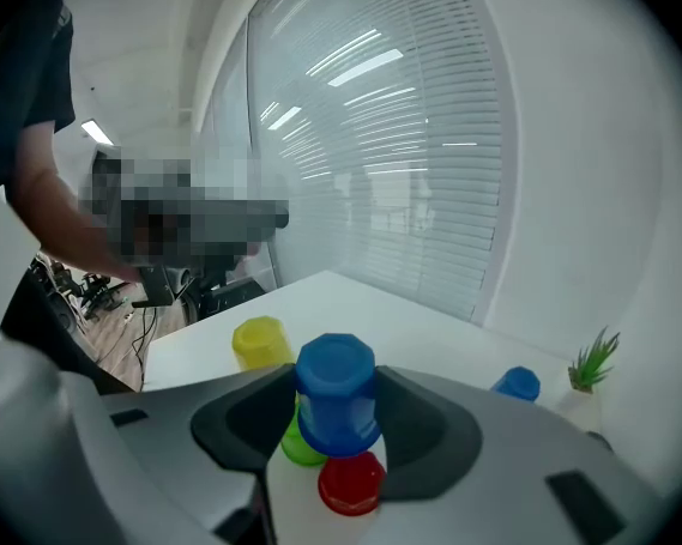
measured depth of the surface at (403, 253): 46.3cm
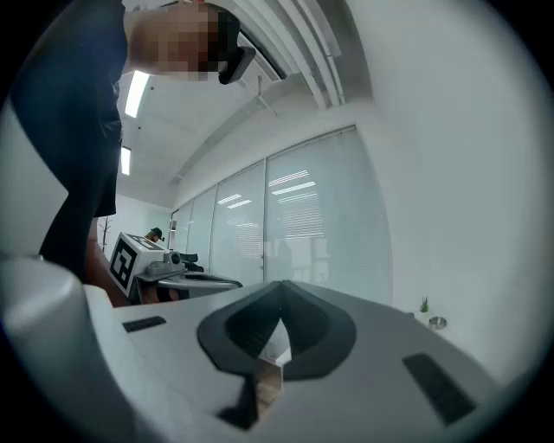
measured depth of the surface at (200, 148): 279.0cm
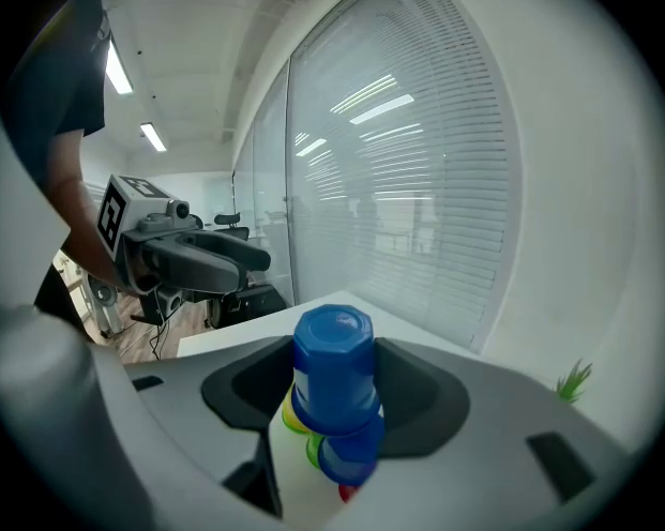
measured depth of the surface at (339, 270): 72.2cm
